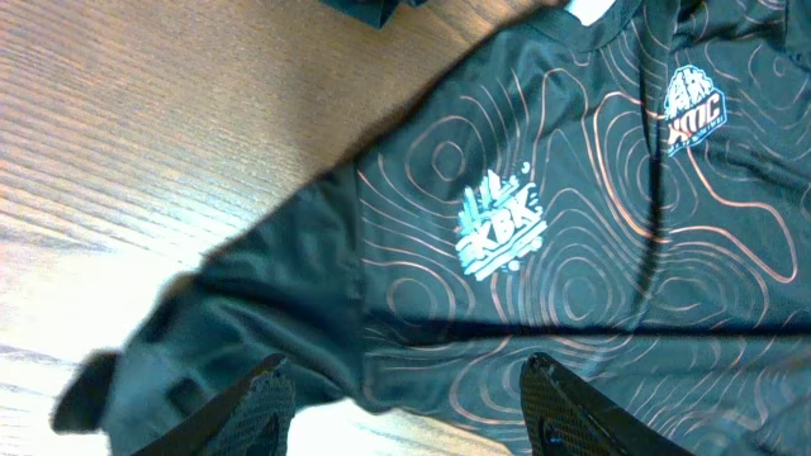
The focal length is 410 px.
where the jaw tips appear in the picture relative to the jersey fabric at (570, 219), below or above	Below
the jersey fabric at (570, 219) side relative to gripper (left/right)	Right
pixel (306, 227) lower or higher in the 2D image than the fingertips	Higher
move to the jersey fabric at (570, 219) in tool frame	Right by 11.8 cm, then down by 5.3 cm, then forward by 20.0 cm
